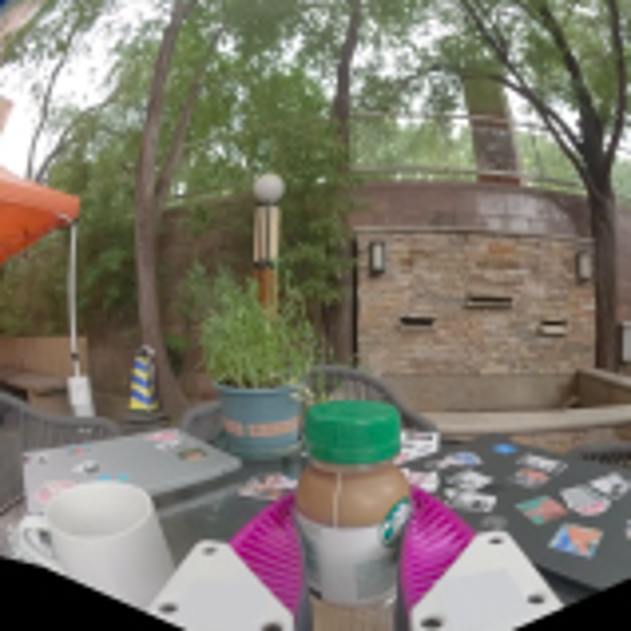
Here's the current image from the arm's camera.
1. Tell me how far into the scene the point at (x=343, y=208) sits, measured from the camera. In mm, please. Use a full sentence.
The range from the camera to the point at (x=343, y=208) is 2788 millimetres.
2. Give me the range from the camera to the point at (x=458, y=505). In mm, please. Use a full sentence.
The estimated depth of the point at (x=458, y=505) from the camera is 273 millimetres.
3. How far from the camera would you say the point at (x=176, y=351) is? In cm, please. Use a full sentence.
The camera is separated from the point at (x=176, y=351) by 337.9 centimetres.
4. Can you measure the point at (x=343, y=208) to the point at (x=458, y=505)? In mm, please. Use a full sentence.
The point at (x=458, y=505) lies at a distance from the point at (x=343, y=208) of about 2736 millimetres.
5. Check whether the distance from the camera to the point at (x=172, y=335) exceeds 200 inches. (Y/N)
N.
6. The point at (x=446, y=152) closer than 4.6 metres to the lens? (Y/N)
Y.
